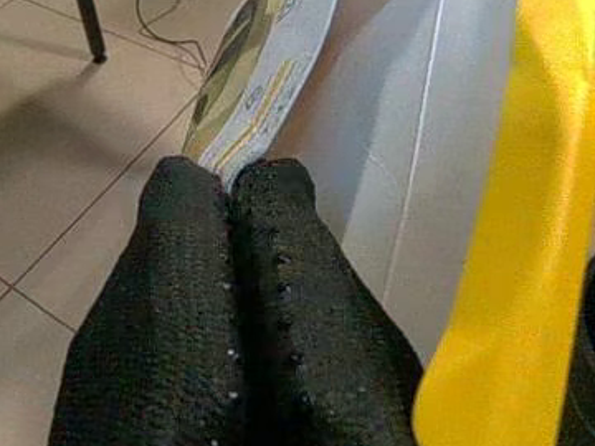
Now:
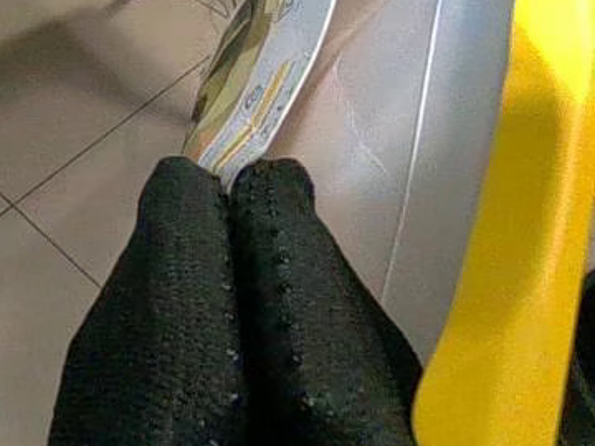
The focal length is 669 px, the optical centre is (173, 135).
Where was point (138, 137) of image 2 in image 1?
[126, 198]
